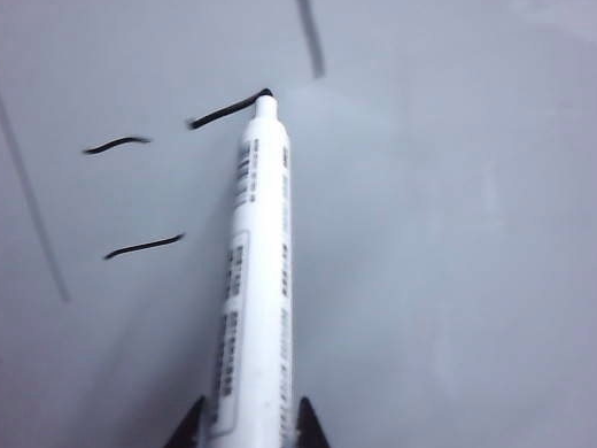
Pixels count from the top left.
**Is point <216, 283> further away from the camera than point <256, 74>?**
Yes

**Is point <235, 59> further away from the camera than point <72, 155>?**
No

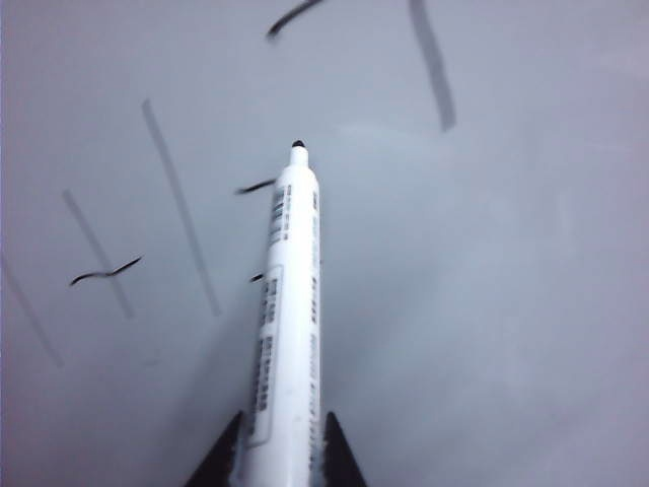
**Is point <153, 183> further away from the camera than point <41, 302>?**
No

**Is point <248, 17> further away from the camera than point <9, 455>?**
No

